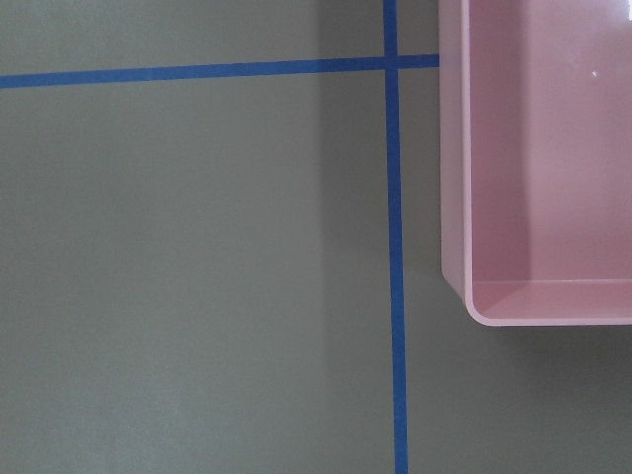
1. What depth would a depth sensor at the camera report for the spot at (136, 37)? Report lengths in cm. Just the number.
35.5
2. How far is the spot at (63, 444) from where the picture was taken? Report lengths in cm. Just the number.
37.1
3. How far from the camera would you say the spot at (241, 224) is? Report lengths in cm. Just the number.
35.7
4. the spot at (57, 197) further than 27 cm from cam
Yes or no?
Yes
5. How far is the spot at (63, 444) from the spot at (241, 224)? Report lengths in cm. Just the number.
23.2
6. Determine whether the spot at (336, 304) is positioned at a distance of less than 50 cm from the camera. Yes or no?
Yes
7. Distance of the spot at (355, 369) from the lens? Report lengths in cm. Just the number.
35.7
